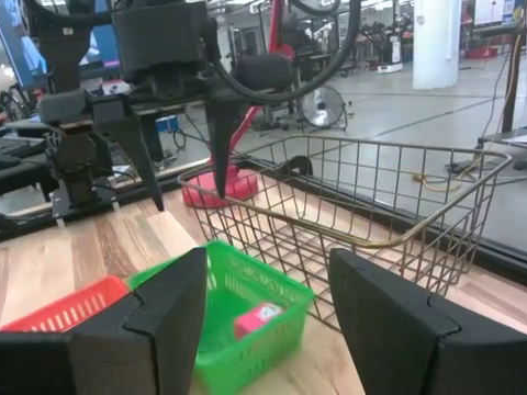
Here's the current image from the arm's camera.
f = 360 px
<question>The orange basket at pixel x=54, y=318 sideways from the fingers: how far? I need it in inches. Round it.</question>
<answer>Left: 7 inches</answer>
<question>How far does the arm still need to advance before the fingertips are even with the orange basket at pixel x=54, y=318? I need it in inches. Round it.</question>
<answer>7 inches</answer>
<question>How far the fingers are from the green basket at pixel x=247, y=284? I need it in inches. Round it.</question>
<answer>11 inches</answer>
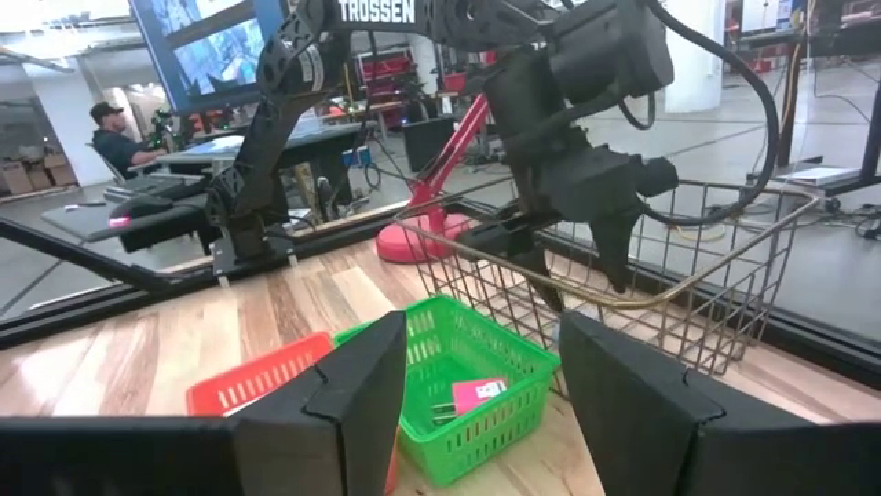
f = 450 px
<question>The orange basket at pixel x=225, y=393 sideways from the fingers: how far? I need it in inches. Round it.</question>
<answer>Left: 7 inches</answer>
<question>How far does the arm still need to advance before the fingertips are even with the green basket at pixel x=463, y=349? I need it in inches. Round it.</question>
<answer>10 inches</answer>
